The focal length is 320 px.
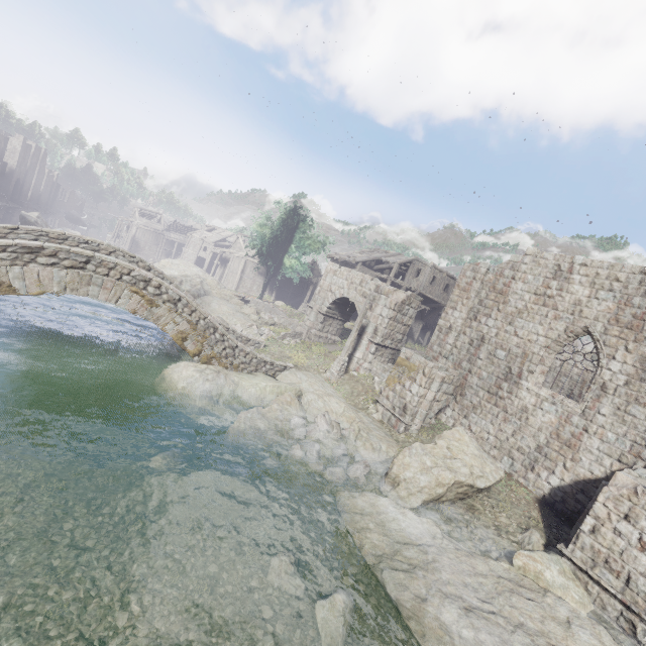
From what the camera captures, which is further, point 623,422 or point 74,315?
point 74,315

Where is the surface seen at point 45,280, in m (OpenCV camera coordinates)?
(-9.56, -1.48, 11.15)

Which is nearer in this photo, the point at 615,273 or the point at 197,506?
the point at 197,506

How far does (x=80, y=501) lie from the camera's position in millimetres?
7988

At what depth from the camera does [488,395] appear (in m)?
15.4

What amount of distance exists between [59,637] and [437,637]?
7.33 metres

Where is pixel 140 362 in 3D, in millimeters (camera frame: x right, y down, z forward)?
(-9078, 1987, 16094)

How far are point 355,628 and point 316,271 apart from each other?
51.7 m

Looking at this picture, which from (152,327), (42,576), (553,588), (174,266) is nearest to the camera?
(42,576)

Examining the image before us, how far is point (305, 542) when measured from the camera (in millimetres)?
8820

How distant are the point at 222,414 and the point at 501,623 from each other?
11031 millimetres

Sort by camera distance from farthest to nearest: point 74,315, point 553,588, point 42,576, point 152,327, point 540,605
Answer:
point 152,327 → point 74,315 → point 553,588 → point 540,605 → point 42,576

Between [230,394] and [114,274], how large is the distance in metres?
6.82

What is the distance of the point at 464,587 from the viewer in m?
7.99

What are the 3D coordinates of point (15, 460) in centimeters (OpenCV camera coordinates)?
(-797, 357, 838)

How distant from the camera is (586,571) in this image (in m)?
9.15

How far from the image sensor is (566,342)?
13688mm

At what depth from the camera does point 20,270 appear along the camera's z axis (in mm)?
10680

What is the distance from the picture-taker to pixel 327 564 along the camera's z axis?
27.5 feet

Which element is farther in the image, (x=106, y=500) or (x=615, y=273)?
(x=615, y=273)

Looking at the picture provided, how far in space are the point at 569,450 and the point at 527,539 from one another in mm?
4065

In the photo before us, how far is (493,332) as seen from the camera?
15.8 metres

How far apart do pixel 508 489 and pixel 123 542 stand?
43.4ft
